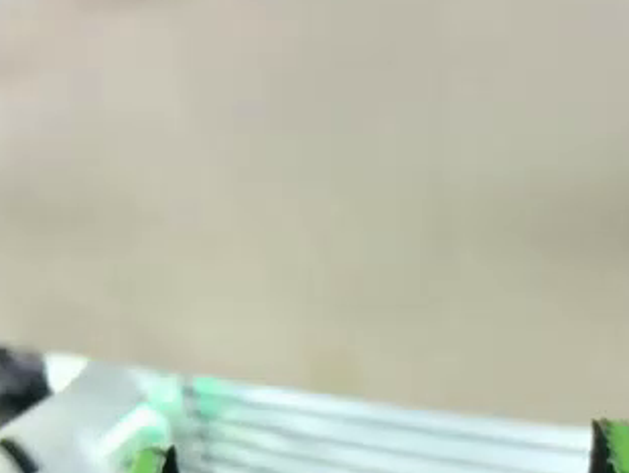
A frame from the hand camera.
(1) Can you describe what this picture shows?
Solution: It is a blurry close view of a plain beige surface, with a pale ridged strip below it and bits of bright green and black at the bottom edge.
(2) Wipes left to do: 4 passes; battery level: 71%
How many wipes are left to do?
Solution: There are 4 passes left to do.
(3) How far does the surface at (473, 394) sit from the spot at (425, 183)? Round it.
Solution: approx. 14 cm
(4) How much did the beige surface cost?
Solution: I can't tell its price from the photo.
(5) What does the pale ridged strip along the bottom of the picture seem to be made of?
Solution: Possibly metal or plastic
